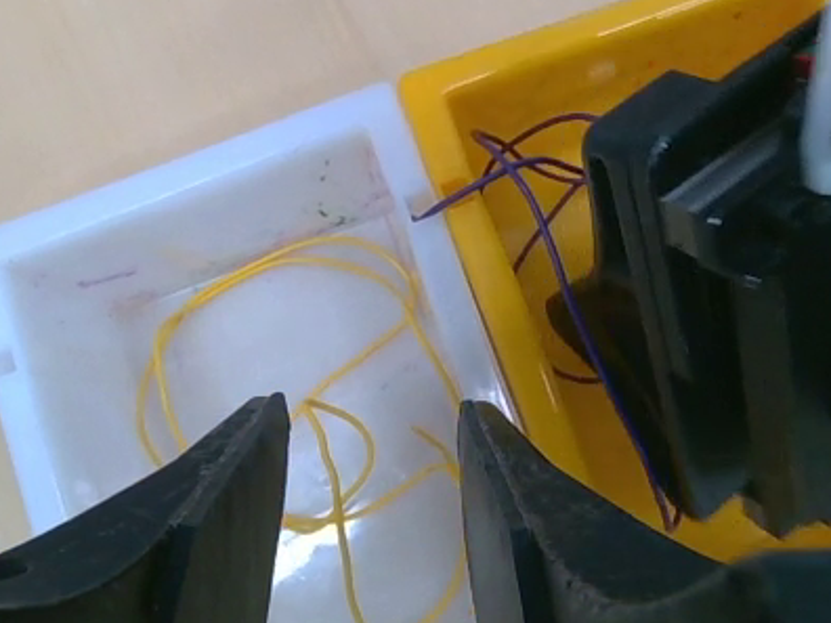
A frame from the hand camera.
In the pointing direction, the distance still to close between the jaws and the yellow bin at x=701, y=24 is 0.120 m.
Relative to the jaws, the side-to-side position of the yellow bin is 0.087 m to the right.
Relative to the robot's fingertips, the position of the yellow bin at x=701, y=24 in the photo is higher.
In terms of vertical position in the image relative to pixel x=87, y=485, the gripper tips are further up.
